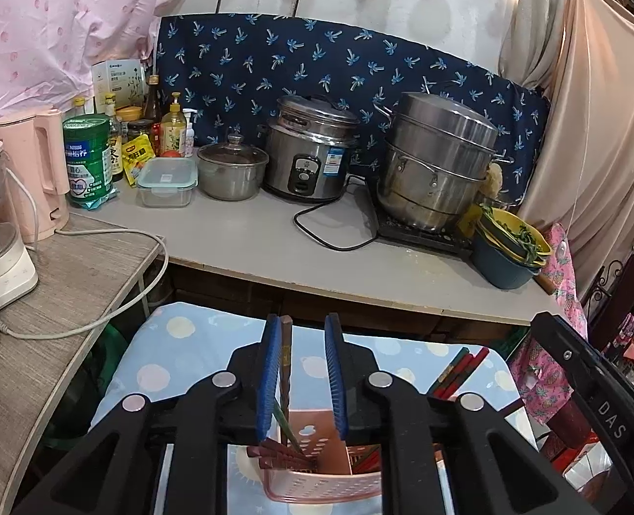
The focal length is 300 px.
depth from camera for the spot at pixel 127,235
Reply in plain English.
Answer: Along the camera's viewing axis, the spot at pixel 127,235 is 489 mm out.
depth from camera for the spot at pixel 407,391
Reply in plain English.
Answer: Along the camera's viewing axis, the spot at pixel 407,391 is 75 mm out.
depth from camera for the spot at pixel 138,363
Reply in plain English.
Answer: Along the camera's viewing axis, the spot at pixel 138,363 is 363 mm out.
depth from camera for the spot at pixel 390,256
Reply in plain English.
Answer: Along the camera's viewing axis, the spot at pixel 390,256 is 694 mm out.
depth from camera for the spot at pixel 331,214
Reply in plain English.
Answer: Along the camera's viewing axis, the spot at pixel 331,214 is 798 mm out.
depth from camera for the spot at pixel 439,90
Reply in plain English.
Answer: Along the camera's viewing axis, the spot at pixel 439,90 is 838 mm out.
